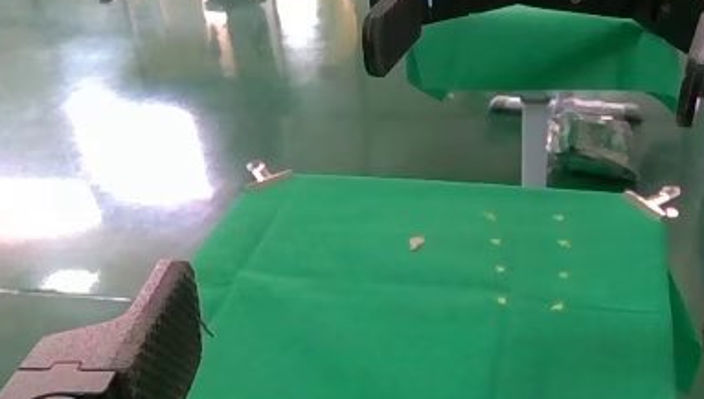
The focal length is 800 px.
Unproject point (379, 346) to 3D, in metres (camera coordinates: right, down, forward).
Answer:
(0.030, 0.152, 0.817)

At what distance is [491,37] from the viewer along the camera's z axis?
1.50 m

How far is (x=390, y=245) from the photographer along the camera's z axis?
3.188 ft

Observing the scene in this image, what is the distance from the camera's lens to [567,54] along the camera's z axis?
1475 mm

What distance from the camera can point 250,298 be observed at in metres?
0.90

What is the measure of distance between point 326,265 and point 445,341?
192mm

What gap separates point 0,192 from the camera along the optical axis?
2.57 meters

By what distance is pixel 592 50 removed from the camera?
1.46 meters

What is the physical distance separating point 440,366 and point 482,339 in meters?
0.06

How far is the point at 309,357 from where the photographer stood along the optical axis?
2.653 feet

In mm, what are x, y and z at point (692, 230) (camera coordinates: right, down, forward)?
(846, 77, 1927)

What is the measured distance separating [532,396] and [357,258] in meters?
0.29

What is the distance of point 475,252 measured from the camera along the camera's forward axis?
37.27 inches

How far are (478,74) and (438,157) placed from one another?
1.14m

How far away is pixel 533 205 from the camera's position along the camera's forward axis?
1030 millimetres

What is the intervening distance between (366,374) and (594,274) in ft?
0.97

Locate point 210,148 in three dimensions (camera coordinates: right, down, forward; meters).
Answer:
(-0.473, -0.171, 2.771)
